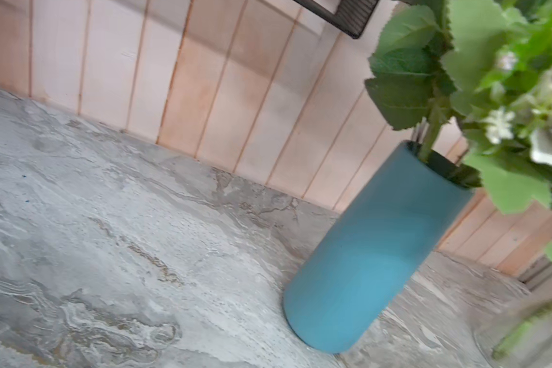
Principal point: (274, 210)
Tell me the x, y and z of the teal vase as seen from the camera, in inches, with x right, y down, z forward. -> (4.2, 0.2, 11.1)
